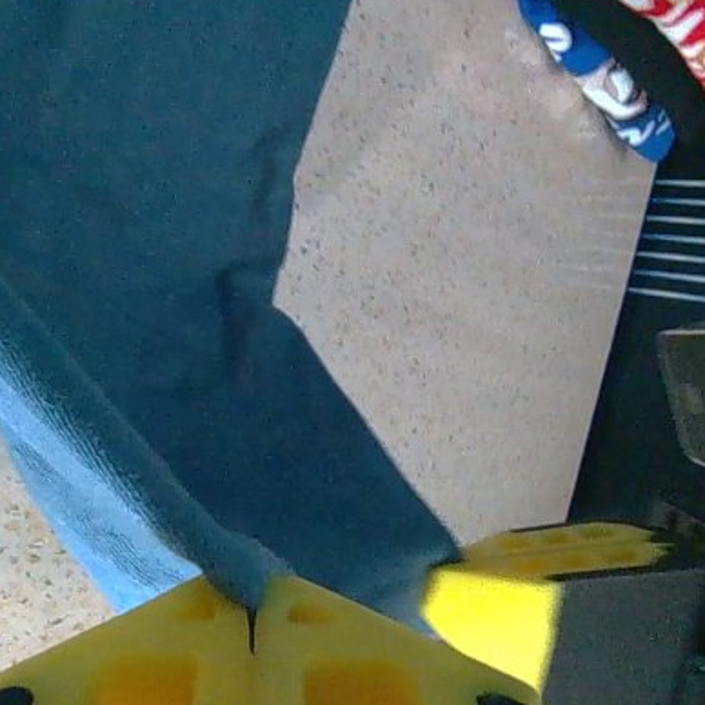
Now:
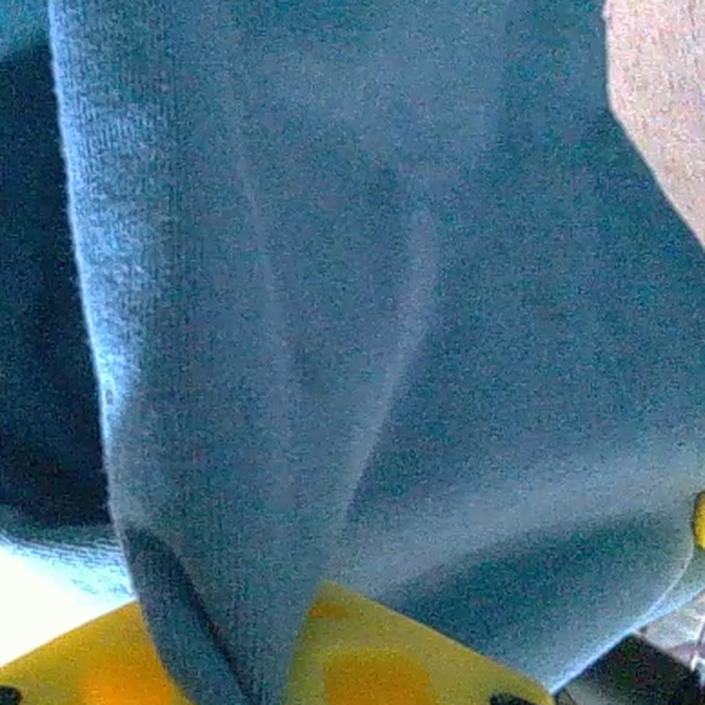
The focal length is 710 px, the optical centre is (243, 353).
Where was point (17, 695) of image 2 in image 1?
on the gripper
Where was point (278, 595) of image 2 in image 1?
on the gripper
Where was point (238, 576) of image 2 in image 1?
moved
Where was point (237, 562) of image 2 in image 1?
moved
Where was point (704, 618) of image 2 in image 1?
out of view
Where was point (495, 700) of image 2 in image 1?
on the gripper
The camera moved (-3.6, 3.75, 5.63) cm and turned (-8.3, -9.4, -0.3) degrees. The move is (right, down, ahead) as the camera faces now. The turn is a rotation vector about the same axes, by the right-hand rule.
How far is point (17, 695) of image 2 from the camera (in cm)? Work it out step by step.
Match in image 1: it moves with the camera, so can't triangulate
Depth by eye ≈ 6.2 cm
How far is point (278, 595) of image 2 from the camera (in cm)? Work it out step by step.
Match in image 1: it moves with the camera, so can't triangulate
Depth by eye ≈ 7.7 cm
